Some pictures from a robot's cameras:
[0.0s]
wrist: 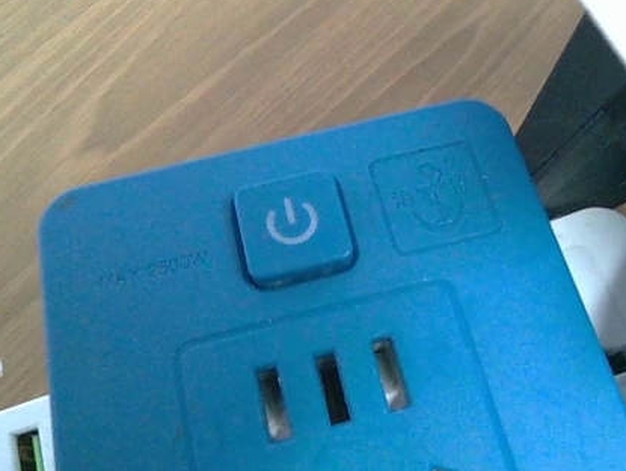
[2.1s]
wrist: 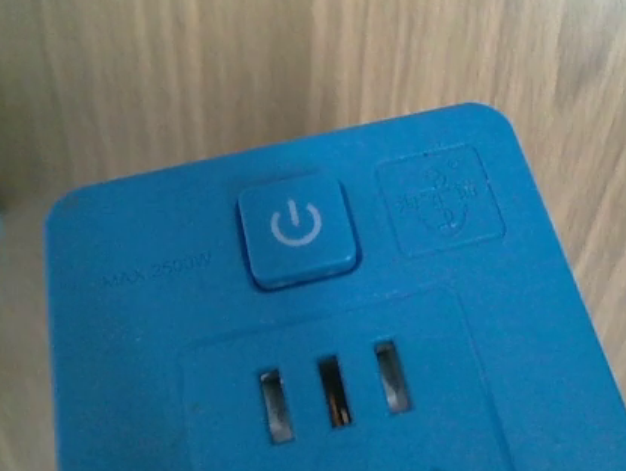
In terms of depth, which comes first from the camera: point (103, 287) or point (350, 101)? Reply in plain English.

Point (103, 287).

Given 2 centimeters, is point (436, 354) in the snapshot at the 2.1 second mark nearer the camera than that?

No.

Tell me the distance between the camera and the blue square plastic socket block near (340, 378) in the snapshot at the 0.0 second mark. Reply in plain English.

Maybe 6.0 centimeters.

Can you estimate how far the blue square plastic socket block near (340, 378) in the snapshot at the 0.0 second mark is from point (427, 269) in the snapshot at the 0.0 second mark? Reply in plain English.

They're about 1.5 centimeters apart.

